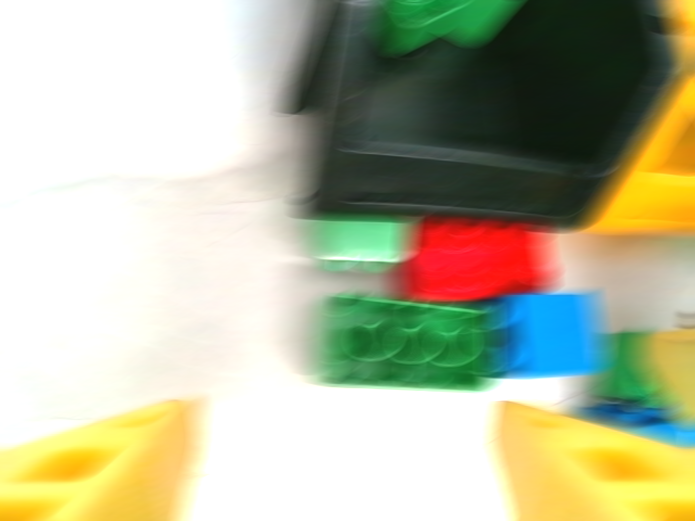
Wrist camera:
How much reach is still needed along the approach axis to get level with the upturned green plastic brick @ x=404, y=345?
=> The approach-axis offset between the TCP and the upturned green plastic brick @ x=404, y=345 is 63 millimeters.
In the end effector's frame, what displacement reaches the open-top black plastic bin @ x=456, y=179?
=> The end effector reaches the open-top black plastic bin @ x=456, y=179 with its fingertips after moving 39 millimeters to the right, 33 millimeters up and 76 millimeters forward.
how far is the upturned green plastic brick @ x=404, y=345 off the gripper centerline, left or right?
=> The off-center distance of the upturned green plastic brick @ x=404, y=345 from the gripper centerline is 23 millimeters to the right.
